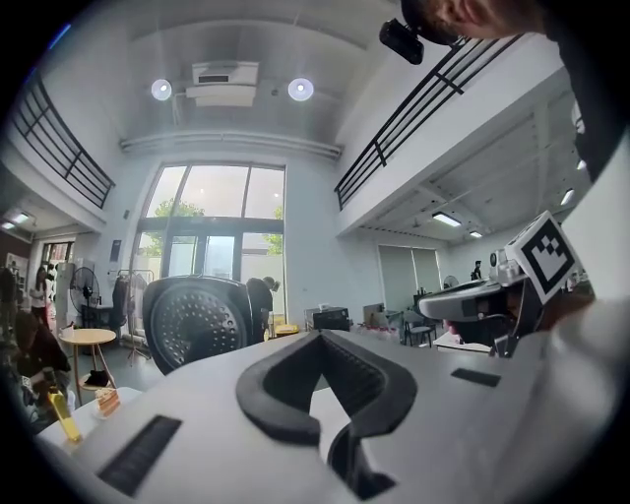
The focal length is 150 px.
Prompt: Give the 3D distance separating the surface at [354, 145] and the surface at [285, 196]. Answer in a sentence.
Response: The surface at [354, 145] and the surface at [285, 196] sit about 202 centimeters from each other.

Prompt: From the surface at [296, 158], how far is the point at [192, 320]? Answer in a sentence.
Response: Going straight from the surface at [296, 158] to the point at [192, 320] covers 431 centimeters.

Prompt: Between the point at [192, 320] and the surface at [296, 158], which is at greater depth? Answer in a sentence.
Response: Measured from the camera, the farther of the point at [192, 320] and the surface at [296, 158] is the surface at [296, 158].

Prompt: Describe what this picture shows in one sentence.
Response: A fisheye view from a gripper shows a bright, high-ceilinged room with tall windows, black balcony railings, a small round wooden table, and a person partly visible at the top right.

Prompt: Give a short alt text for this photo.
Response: Fisheye gripper view of a high-ceilinged room

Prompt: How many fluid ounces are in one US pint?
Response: There are 16 US fluid ounces in one US pint.

